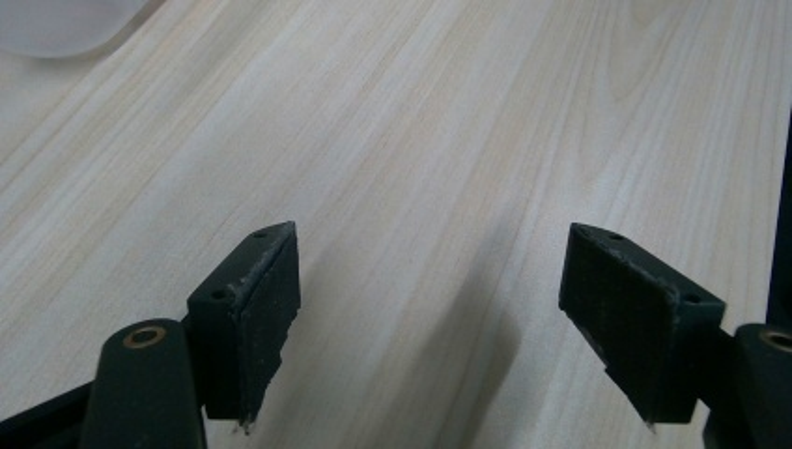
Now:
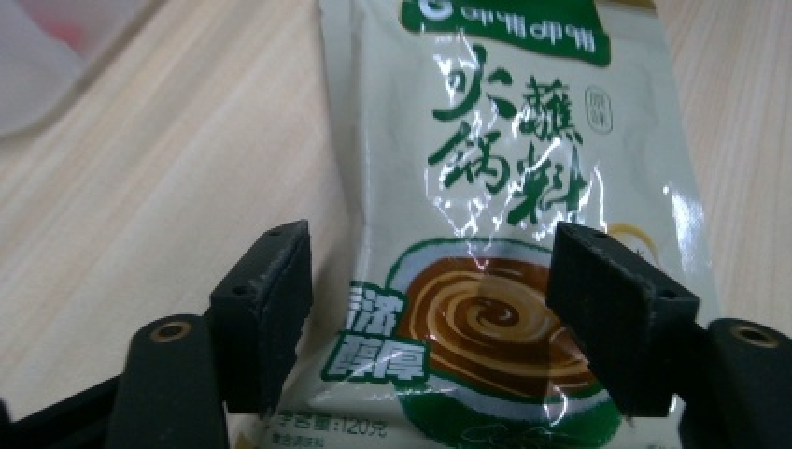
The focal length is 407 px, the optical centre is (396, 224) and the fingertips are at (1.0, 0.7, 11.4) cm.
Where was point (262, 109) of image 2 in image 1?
[306, 51]
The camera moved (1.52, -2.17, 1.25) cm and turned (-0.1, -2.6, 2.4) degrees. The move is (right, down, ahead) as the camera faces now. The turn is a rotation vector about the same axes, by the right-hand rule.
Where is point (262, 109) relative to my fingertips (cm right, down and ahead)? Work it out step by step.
Match in image 1: (306, 51)
Lens distortion: small
With the camera's turn undone = (306, 51) rotated by (0.1, 2.6, -2.4) degrees = (318, 55)
Disparity in x = 318 - 262 = 56 px
Pixels from centre = 318 - 396 = -78 px
Depth = (focal length × move right - pixels from centre × move ahead) / disparity = (407 × 1.52 - (-78) × 1.25) / 56 = (618.64 - (-97.5)) / 56 = 716.14 / 56 = 12.8 cm
Right of the camera = (x - centre x) × depth / focal length = (262 - 396) × 12.8 / 407 = -4.2 cm
Down from the camera = (y - centre y) × depth / focal length = (109 - 224) × 12.8 / 407 = -3.6 cm
Offset = (right, down, depth) - fingertips = (-4.2, -3.6, 12.8) - (1.0, 0.7, 11.4) = (-5.2, -4.3, 1.4) cm
Between the fingers? no
